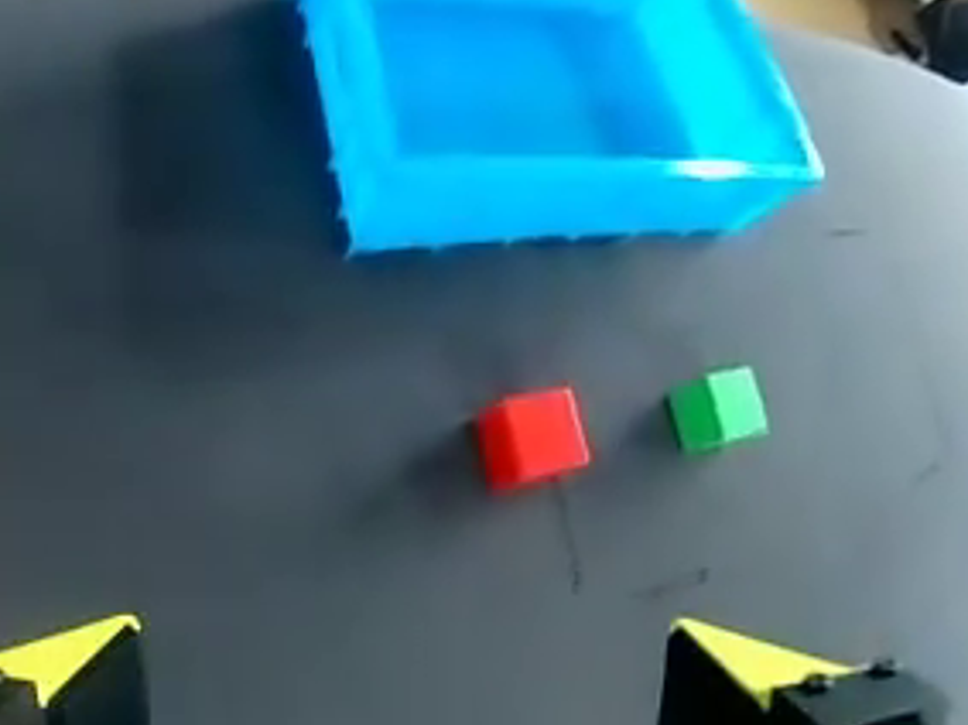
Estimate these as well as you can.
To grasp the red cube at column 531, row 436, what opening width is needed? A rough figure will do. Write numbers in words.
Thirty-seven millimetres.
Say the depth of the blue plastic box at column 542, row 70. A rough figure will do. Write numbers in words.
Three hundred fifty-two millimetres.
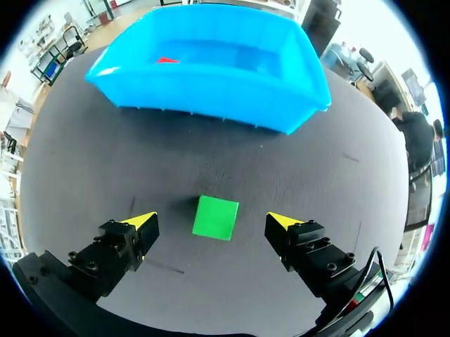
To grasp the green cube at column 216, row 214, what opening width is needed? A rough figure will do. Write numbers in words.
Twenty-nine millimetres.
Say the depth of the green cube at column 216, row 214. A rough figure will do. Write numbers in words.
One hundred four millimetres.
